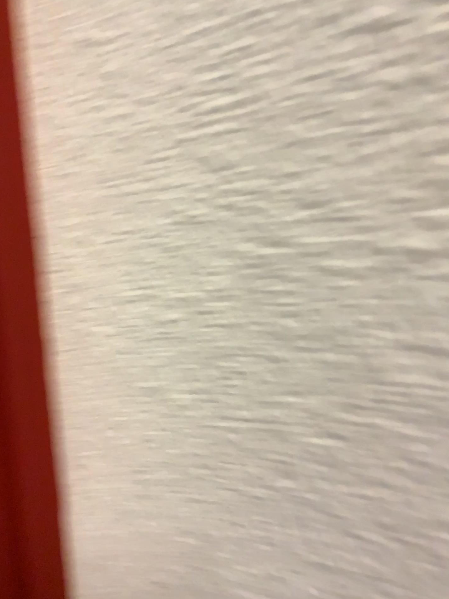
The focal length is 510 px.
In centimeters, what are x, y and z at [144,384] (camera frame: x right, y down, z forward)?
(-4, 4, 26)

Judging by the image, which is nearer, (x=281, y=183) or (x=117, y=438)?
(x=281, y=183)

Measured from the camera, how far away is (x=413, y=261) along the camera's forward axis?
18 cm

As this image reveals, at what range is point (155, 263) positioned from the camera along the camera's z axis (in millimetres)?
240

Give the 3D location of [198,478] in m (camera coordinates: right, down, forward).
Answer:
(-0.01, 0.08, 0.24)

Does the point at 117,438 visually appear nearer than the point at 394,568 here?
No

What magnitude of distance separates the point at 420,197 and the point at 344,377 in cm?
7

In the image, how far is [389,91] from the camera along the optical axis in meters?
0.18

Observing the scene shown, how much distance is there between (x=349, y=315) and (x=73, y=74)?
189 mm

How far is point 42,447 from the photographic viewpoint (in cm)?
35

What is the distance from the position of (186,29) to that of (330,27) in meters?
0.07

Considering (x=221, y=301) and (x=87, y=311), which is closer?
(x=221, y=301)

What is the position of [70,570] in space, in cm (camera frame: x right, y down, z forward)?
(-10, 18, 33)

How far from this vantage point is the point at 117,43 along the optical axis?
0.24m

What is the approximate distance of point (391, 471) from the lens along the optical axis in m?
0.17

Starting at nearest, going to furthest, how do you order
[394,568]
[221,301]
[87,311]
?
[394,568]
[221,301]
[87,311]

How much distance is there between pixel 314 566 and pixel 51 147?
244 mm

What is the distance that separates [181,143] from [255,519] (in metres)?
0.16

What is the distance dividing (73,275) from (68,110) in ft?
0.30

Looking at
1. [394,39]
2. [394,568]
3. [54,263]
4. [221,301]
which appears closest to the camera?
[394,568]

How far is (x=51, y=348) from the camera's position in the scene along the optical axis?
0.32 meters

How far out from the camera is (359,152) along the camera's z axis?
18 centimetres

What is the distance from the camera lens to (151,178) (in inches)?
8.9
